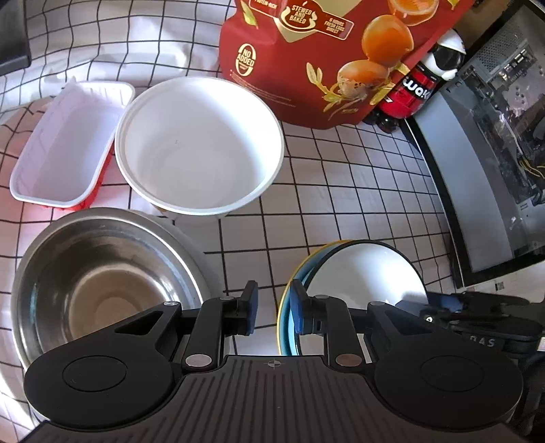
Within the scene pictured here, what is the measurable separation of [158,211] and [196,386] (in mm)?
226

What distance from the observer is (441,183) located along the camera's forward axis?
38.8 cm

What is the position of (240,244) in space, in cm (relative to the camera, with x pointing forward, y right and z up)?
(26.4, -3.4, -2.0)

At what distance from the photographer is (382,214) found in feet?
1.153

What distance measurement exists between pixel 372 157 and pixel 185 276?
34.6 cm

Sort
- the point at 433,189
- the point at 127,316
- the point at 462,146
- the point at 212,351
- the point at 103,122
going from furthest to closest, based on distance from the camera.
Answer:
1. the point at 433,189
2. the point at 462,146
3. the point at 103,122
4. the point at 127,316
5. the point at 212,351

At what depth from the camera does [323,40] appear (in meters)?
0.223

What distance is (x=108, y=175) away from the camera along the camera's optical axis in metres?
0.236

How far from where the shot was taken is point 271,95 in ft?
0.987

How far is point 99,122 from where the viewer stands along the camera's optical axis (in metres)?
0.249

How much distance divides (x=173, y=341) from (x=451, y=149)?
1.611ft

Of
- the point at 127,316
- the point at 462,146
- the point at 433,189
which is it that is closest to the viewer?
the point at 127,316

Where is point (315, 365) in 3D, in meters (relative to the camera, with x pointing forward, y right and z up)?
(0.059, 0.011, -0.036)

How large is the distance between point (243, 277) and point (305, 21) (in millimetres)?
277

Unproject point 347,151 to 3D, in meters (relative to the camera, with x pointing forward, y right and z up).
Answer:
(0.372, 0.115, 0.115)

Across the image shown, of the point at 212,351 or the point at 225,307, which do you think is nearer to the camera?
the point at 212,351

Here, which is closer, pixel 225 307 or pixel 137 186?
pixel 225 307

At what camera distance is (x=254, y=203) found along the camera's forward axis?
286mm

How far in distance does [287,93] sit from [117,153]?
0.724 ft

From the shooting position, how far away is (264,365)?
2.30 inches

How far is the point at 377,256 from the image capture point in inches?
7.93

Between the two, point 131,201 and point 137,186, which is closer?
point 137,186

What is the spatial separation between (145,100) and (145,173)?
0.076m
